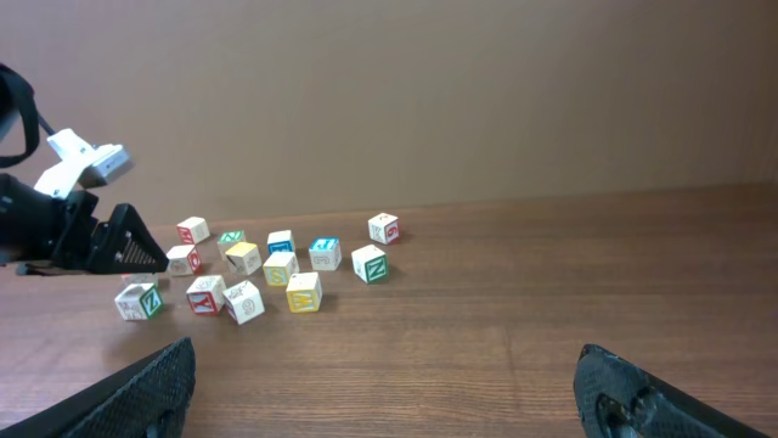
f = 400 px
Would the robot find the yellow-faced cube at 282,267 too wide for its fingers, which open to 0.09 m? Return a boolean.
false
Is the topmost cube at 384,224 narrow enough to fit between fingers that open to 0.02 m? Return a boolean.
false
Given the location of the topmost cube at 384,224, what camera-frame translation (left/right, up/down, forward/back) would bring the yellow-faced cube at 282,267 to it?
right 0.118 m, up 0.048 m, forward 0.070 m
